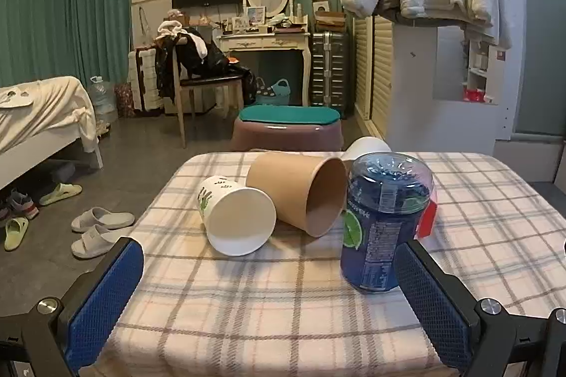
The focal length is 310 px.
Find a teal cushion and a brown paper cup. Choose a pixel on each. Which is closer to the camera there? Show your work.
Teal cushion: at (285, 115), depth ≈ 93.5 cm
Brown paper cup: at (305, 187), depth ≈ 28.8 cm
Compare the depths: 28.8 < 93.5
Closer to the camera: brown paper cup
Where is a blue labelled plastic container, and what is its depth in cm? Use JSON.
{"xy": [388, 185], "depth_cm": 20.7}
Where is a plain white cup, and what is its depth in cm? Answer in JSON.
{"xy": [239, 216], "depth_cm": 29.3}
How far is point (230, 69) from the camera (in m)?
1.951
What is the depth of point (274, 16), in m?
2.484
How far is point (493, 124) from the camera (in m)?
1.217
